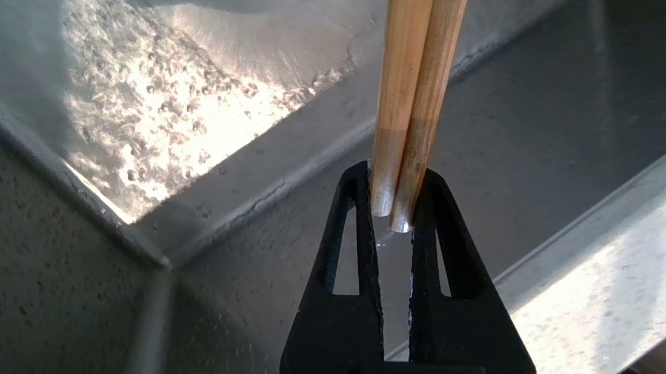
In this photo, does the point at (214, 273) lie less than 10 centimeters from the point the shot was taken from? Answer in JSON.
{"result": false}
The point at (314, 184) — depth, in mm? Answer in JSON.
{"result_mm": 345}
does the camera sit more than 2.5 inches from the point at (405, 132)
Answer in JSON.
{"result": true}
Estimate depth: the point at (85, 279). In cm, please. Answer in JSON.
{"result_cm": 26.8}
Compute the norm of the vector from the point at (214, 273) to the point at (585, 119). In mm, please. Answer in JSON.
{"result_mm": 288}
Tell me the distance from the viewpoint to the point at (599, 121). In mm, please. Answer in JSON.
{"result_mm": 221}
